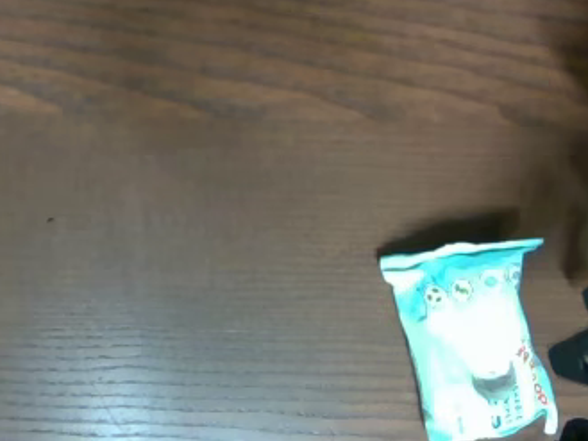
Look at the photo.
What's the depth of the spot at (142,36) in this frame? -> 11.9 inches
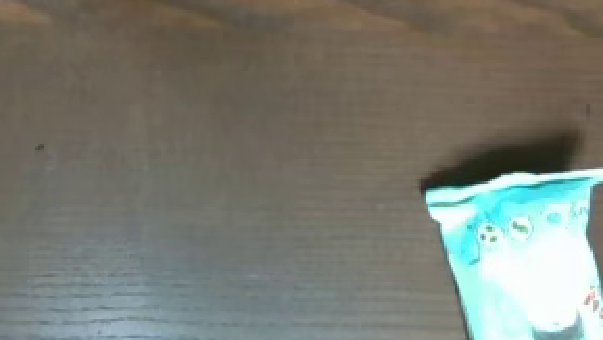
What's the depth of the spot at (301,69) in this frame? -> 12.4 inches
